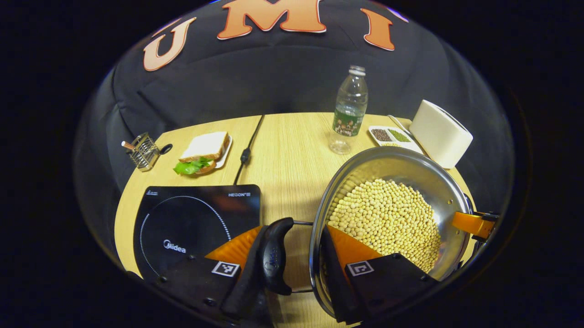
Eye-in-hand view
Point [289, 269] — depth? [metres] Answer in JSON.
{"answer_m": 0.140}

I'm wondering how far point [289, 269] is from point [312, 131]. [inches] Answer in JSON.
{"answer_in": 13.0}

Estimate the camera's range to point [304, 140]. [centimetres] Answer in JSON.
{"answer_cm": 32.5}

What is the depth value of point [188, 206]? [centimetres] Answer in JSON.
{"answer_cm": 16.0}

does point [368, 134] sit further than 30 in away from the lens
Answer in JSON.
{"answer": false}

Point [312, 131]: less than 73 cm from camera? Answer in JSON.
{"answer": true}

